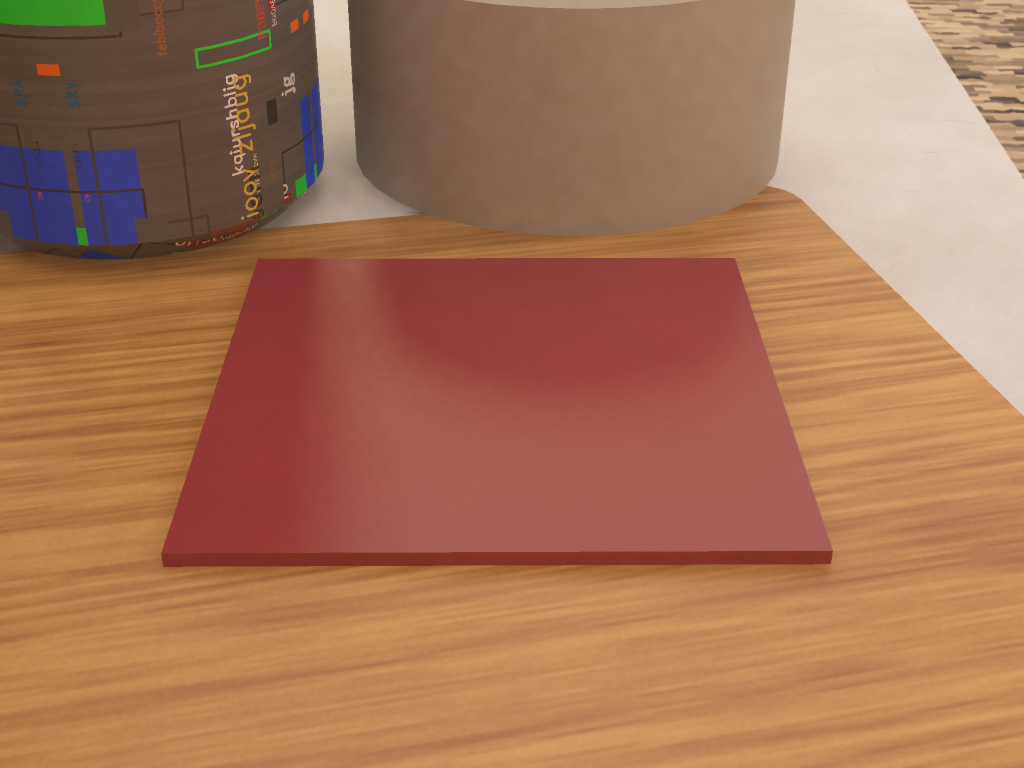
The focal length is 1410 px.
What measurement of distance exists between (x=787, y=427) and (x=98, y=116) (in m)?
0.139

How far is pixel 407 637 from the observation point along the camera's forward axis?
0.187 m

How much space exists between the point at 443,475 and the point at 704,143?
0.113 metres

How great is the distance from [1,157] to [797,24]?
9.91 inches

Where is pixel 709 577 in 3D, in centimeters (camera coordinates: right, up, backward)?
(2.8, -2.7, -19.9)

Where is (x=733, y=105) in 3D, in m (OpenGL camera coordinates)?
(0.046, 0.058, -0.294)

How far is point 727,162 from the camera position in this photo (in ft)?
0.985

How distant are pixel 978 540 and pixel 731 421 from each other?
0.043 metres

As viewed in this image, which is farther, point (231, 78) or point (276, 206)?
point (276, 206)

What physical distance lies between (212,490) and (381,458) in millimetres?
26

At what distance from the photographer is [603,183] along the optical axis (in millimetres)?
290

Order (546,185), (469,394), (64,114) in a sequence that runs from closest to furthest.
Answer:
(469,394) → (64,114) → (546,185)

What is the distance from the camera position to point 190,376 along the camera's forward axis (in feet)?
0.806

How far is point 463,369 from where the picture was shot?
24.3 cm

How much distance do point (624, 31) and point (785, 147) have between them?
82mm

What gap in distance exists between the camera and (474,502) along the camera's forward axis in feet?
0.688

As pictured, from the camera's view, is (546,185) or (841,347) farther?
(546,185)

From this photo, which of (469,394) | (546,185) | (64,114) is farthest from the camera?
(546,185)

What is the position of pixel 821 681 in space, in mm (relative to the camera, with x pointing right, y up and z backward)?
(40, -38, -181)

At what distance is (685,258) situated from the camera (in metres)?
0.281

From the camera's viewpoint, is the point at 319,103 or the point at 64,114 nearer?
the point at 64,114

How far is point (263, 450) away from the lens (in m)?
0.221

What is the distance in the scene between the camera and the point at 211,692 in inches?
7.02
